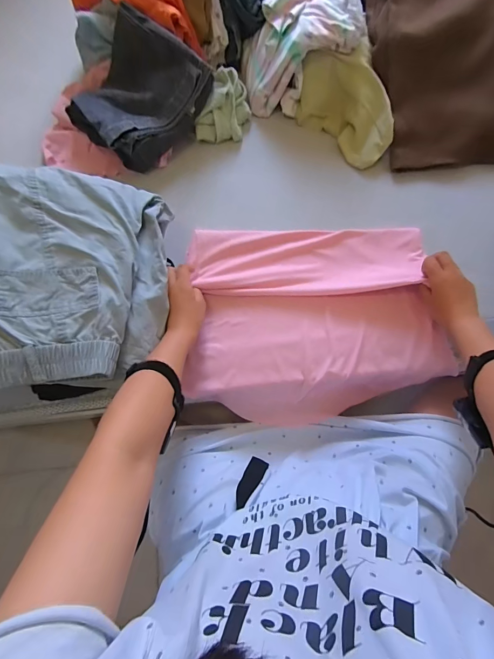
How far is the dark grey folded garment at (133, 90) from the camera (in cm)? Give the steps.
Endpoints: (184, 44), (123, 165)
Physical span ≈ 24.8 cm
Span in the image = √((184 − 123)² + (165 − 44)²) = 136 px
Focal length ≈ 330 px
Distance = focal length × physical span / span in the image = 330 × 24.8 / 136 = 60.2 cm
